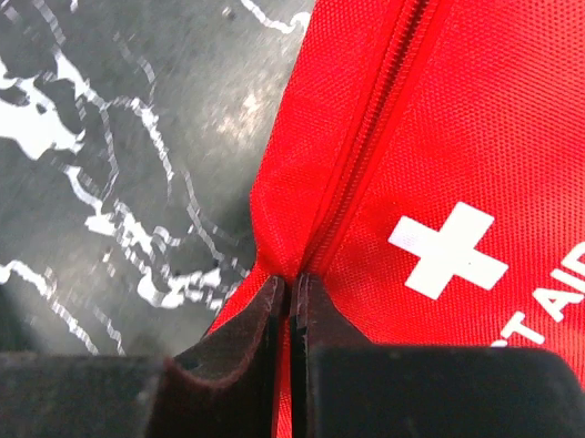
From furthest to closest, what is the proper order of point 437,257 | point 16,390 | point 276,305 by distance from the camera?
point 437,257
point 276,305
point 16,390

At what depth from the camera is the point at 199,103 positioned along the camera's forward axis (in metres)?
0.141

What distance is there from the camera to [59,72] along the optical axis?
0.466 feet

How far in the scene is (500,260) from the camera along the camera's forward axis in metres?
0.134

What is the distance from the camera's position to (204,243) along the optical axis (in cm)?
15.5

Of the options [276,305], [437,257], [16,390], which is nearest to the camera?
[16,390]

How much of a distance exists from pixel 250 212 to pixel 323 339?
2.89 inches

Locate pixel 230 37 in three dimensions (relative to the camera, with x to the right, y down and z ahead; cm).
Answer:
(-1.9, -5.5, 13.5)

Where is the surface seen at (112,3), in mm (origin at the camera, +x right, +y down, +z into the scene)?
(-54, -65, 135)

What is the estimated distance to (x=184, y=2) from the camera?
13.3 centimetres

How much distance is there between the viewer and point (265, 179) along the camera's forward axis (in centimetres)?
13.7

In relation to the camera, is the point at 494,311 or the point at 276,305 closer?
the point at 276,305

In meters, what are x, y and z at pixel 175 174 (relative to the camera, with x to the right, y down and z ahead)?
(-0.039, -0.015, 0.149)

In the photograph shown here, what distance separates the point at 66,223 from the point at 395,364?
0.152 m

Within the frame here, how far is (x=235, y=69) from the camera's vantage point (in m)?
0.138

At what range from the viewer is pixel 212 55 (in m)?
0.137

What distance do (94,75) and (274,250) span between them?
0.079 metres

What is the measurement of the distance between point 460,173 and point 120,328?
134 mm

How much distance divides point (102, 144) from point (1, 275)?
0.066 meters

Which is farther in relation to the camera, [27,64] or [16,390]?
[27,64]

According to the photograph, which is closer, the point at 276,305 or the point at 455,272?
the point at 276,305

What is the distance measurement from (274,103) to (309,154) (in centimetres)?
2.1

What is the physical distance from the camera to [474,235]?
0.134 m
